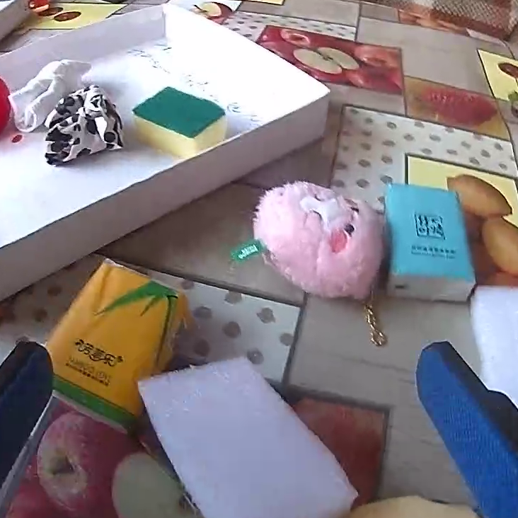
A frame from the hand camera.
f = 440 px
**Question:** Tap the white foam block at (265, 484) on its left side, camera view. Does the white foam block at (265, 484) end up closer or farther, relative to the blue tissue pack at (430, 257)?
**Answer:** Closer.

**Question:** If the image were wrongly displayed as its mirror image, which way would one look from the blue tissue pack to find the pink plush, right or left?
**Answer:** Right.

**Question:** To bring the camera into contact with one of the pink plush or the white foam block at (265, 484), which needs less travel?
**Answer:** The white foam block.

